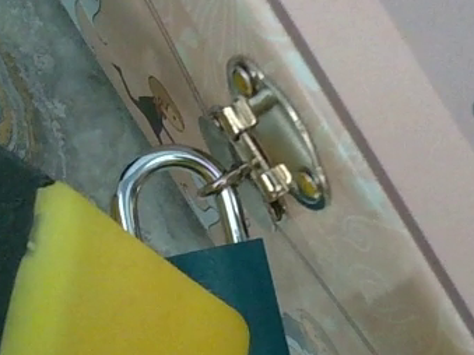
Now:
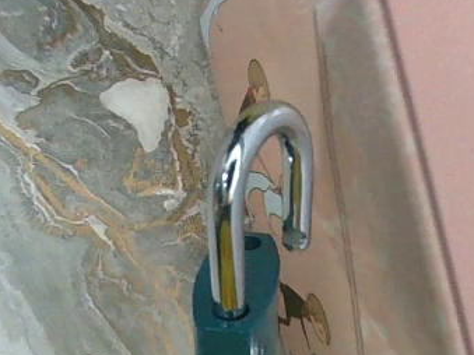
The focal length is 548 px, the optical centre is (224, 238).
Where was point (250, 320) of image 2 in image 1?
moved
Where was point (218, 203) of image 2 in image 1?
moved
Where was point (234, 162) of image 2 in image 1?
moved
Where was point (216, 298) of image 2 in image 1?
moved
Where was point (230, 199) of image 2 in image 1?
moved
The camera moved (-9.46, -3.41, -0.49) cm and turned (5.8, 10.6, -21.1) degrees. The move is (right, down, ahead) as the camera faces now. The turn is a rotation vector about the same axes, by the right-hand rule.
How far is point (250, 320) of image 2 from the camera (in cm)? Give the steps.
In image 1: it moved, so can't triangulate
Depth by eye ≈ 7.1 cm
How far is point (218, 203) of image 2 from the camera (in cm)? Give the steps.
In image 1: it moved, so can't triangulate
Depth by eye ≈ 6.7 cm
